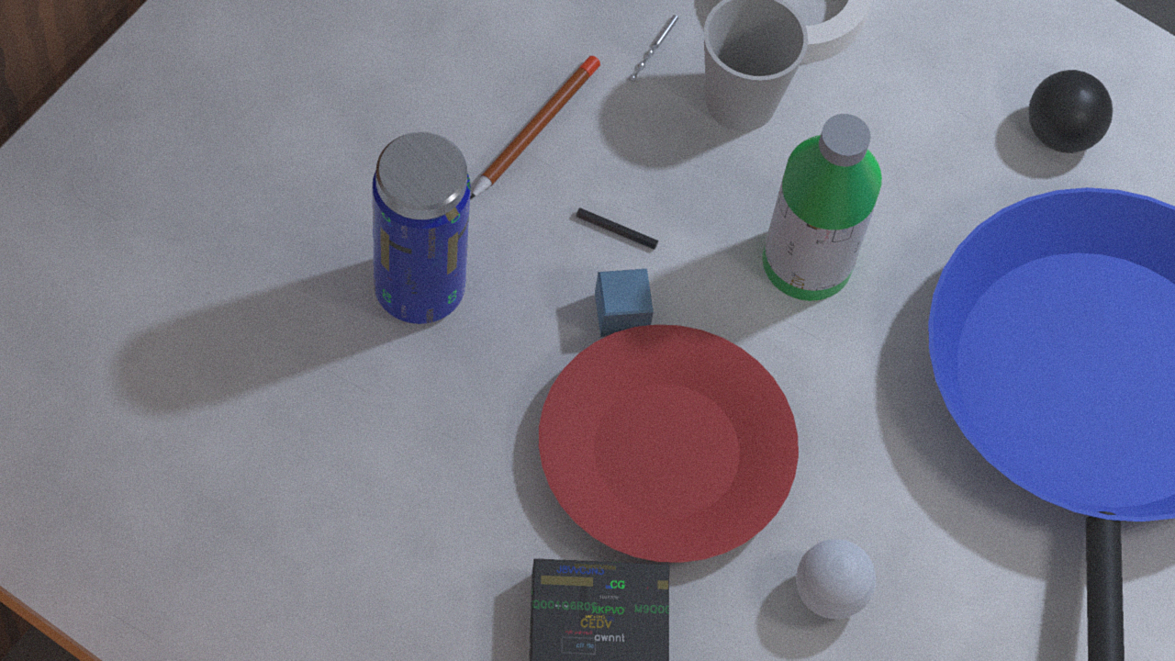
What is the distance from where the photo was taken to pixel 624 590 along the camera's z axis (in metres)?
1.51

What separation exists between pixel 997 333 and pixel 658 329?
227 mm

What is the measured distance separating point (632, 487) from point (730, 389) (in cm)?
9.3

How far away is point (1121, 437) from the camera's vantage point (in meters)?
1.61

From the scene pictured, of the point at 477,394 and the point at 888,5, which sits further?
the point at 888,5

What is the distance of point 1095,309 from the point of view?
1652 mm

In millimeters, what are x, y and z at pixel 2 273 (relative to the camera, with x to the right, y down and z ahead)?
(-381, -37, 1613)

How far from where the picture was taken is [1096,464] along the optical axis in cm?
160.0

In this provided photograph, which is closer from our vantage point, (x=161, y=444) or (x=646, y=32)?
(x=161, y=444)

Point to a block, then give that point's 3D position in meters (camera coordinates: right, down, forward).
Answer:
(622, 300), at (0.023, -0.019, 1.598)

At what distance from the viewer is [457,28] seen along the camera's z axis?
1724 mm

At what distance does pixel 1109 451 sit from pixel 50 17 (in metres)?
0.76

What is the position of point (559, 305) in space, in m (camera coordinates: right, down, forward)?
(-0.018, -0.017, 1.630)

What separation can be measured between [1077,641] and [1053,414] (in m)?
0.15

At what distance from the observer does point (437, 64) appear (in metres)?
1.71

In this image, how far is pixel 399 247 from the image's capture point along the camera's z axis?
5.003ft

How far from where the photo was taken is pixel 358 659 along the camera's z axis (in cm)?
151.0

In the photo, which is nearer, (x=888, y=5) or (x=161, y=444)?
(x=161, y=444)
